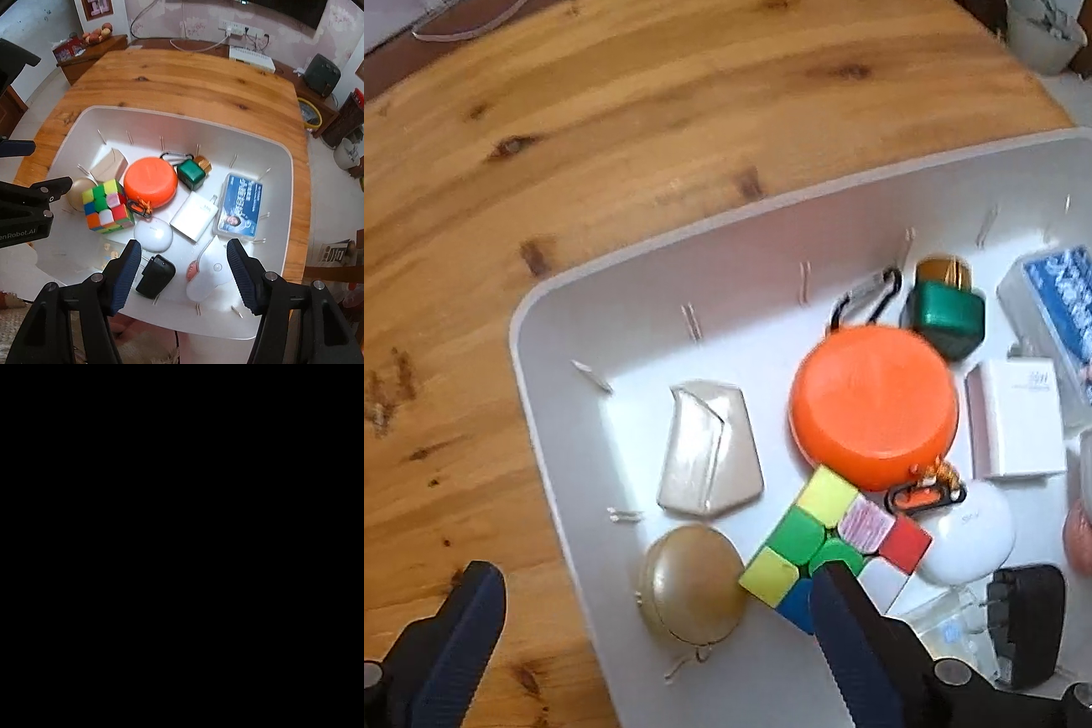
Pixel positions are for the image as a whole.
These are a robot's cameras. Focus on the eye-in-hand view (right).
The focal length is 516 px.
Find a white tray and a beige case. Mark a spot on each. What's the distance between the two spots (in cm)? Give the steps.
White tray: pixel (568, 412), depth: about 21.1 cm
Beige case: pixel (707, 451), depth: about 22.2 cm
Difference in the image plane: about 6.1 cm
Depth difference = 22.2 - 21.1 = 1.1 cm
Straight-line distance = sqrt(difference in the image plane^2 + depth difference^2) = sqrt(6.1^2 + 1.1^2) = 6.2 cm
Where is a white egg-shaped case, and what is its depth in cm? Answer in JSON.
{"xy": [966, 542], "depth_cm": 19.6}
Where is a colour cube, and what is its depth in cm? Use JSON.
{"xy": [828, 539], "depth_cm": 17.7}
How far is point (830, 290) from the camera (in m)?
0.243
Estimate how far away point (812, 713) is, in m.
0.209
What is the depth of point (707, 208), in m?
0.276
